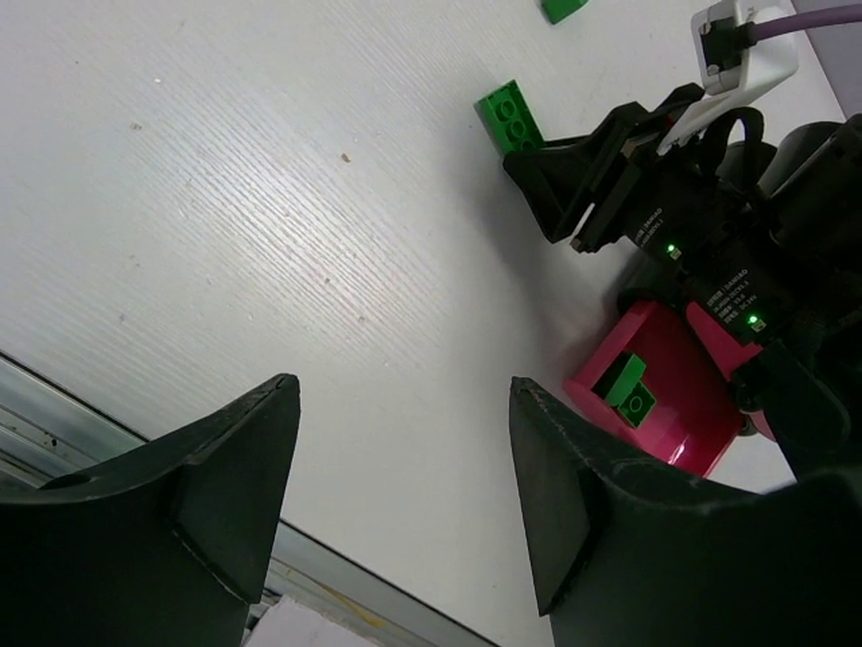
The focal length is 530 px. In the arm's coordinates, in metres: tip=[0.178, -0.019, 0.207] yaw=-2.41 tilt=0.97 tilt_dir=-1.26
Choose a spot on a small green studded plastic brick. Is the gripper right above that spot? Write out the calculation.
Small green studded plastic brick: pixel (509, 121)
Spot straight below the gripper: (248, 347)
Offset right in the image ≈ 0.183 m
Offset up in the image ≈ 0.161 m
Image right, in the arm's axes = (cos(yaw), sin(yaw)) = (cos(-2.41), sin(-2.41)) = (-0.744, -0.668)
Image up, in the arm's axes = (-sin(yaw), cos(yaw)) = (0.668, -0.744)
Move = offset right × image right + offset up × image up = 0.183 × (-0.744, -0.668) + 0.161 × (0.668, -0.744) = (-0.029, -0.242) m
Goal = tip + move = (0.178, -0.019) + (-0.029, -0.242) = (0.149, -0.261) m
Distance to move = √((-0.029)² + (-0.242)²) = 0.244 m
Lined up (within 0.02 m)? 0.244 ≥ 0.02, so no
